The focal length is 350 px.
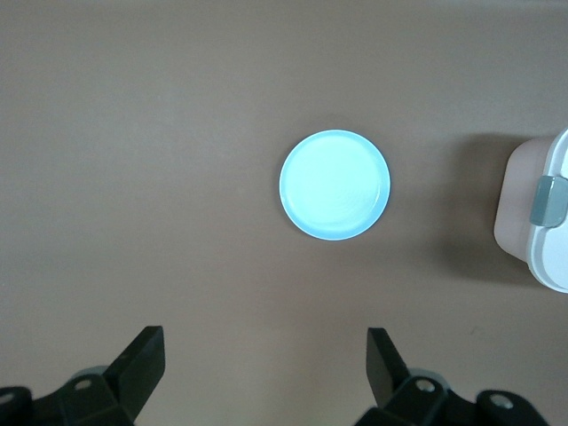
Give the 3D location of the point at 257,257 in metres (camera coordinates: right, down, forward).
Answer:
(-0.052, 0.074, 0.621)

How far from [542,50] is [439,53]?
164mm

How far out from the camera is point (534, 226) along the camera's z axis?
1.478 feet

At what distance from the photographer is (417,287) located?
0.62 metres

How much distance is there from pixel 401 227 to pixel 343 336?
0.750ft

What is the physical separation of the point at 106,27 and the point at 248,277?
0.49 m

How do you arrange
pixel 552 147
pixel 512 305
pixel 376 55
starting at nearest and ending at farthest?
pixel 552 147 < pixel 376 55 < pixel 512 305

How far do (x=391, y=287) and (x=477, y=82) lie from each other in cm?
37.7

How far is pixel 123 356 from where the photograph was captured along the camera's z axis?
0.12 m

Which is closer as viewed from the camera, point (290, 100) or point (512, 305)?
point (290, 100)

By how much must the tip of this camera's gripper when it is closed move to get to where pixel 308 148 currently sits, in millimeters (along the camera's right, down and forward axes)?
(47, -178, 418)

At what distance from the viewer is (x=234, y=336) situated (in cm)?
64.4

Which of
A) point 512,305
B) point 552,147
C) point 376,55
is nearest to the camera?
point 552,147

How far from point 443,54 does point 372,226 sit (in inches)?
12.07

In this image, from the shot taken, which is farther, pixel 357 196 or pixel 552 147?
pixel 357 196

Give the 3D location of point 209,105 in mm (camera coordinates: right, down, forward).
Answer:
(-132, -190, 583)

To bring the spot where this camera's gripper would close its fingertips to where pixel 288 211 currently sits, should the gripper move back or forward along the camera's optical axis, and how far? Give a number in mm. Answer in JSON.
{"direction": "forward", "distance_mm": 428}

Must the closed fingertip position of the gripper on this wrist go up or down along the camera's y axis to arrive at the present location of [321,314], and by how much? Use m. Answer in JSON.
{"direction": "down", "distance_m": 0.118}

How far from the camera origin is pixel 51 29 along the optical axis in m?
0.57

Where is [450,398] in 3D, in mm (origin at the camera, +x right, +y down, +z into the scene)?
(49, 55, 102)

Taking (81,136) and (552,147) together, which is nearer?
(552,147)

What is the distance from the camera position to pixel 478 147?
0.58 metres

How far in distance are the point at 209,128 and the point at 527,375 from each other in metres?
0.74

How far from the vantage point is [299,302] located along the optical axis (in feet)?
2.07

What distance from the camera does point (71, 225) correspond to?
62.2 centimetres

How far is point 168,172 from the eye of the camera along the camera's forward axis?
0.60m

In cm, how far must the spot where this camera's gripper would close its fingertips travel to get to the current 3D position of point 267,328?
49.9
